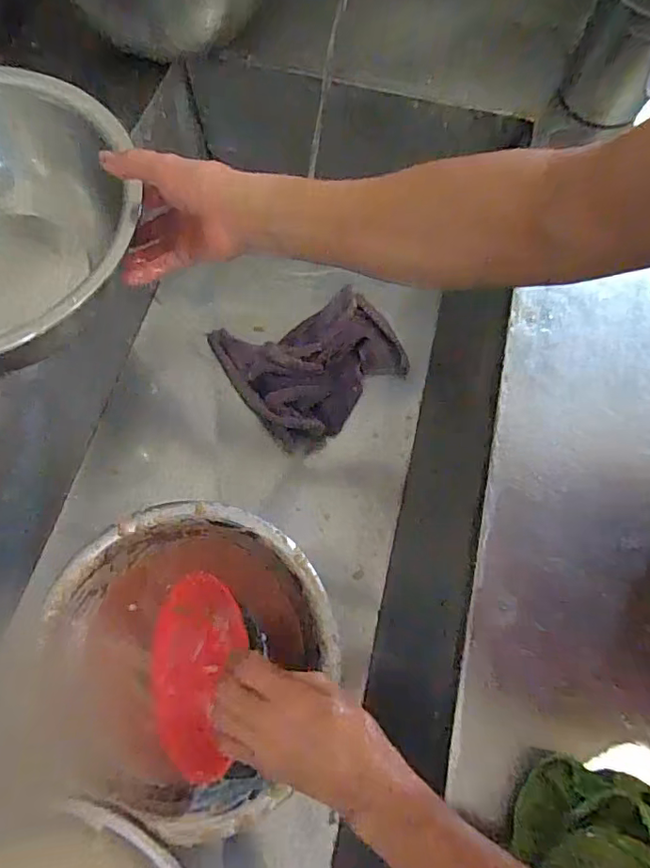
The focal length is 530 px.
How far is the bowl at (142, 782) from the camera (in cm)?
54.0
